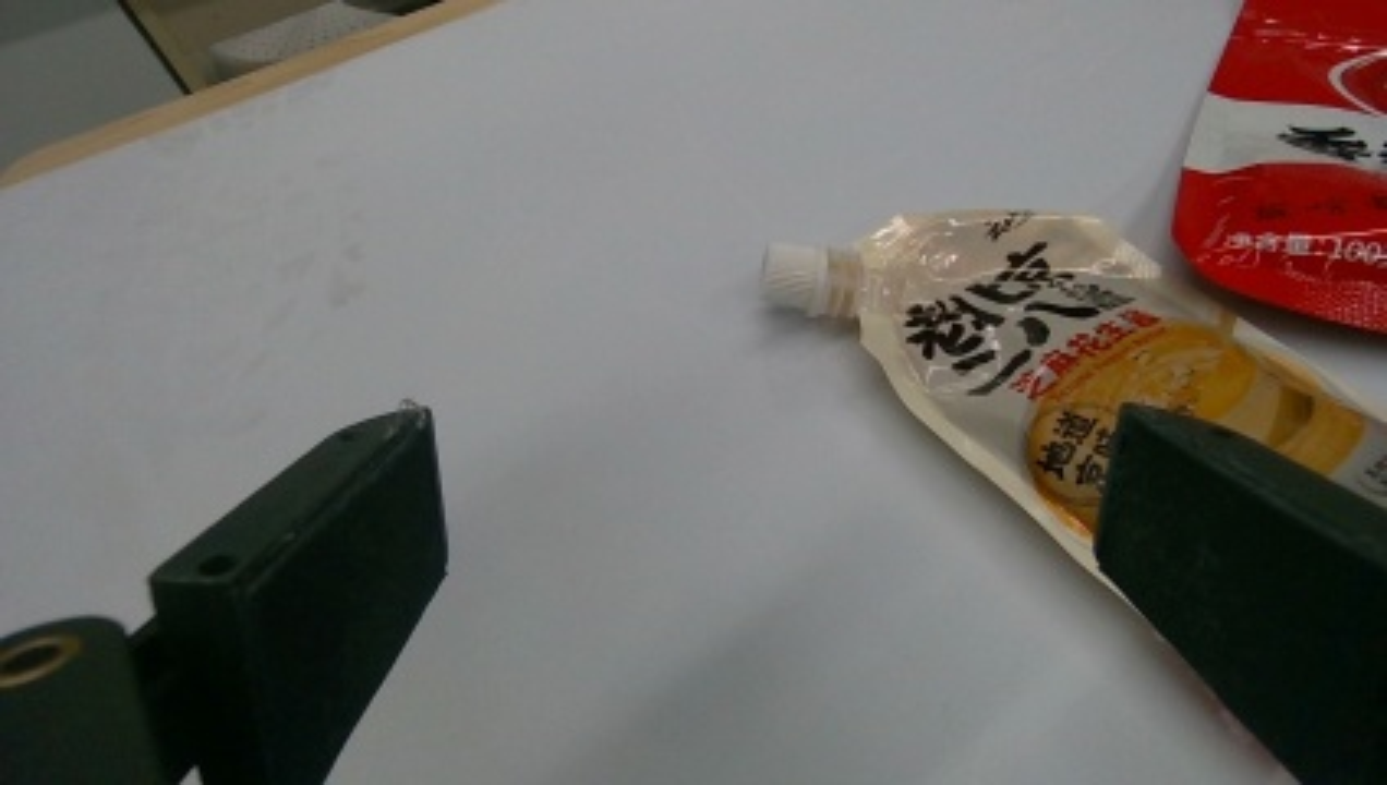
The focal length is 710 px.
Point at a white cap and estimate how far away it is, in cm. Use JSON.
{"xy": [796, 286], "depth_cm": 19.7}
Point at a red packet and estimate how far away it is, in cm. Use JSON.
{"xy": [1283, 178], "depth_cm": 20.1}
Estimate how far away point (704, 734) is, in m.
0.143
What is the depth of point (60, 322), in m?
0.253
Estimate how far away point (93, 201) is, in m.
0.303
